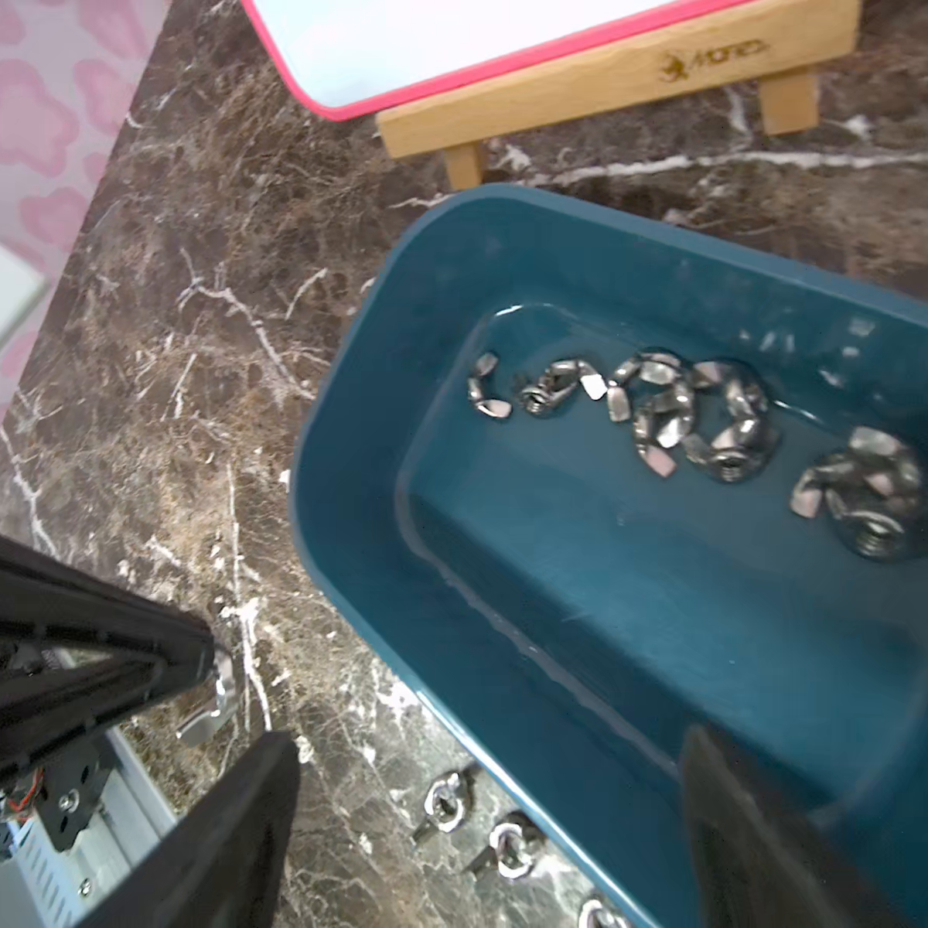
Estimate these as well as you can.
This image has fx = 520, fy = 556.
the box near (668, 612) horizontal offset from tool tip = 0.07 m to the right
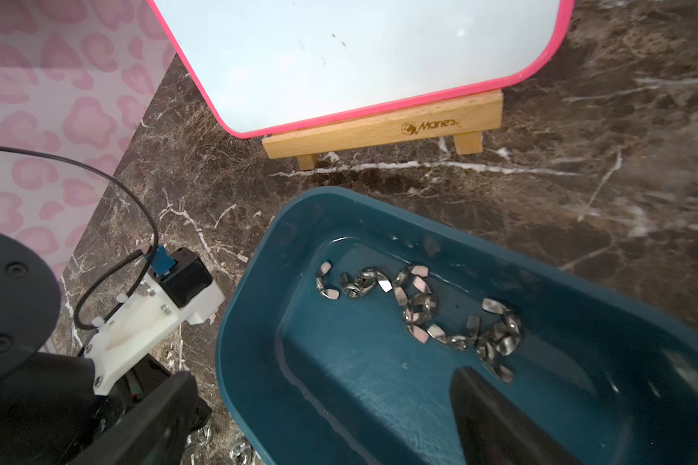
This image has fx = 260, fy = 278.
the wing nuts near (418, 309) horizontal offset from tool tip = 0.07 m to the right
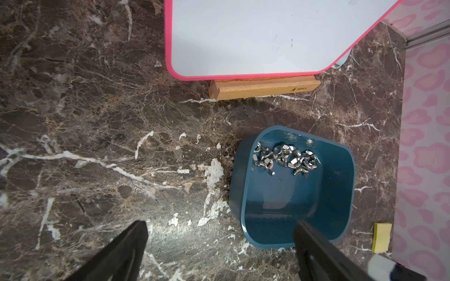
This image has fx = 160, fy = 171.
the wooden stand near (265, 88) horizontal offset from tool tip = 0.07 m to the right
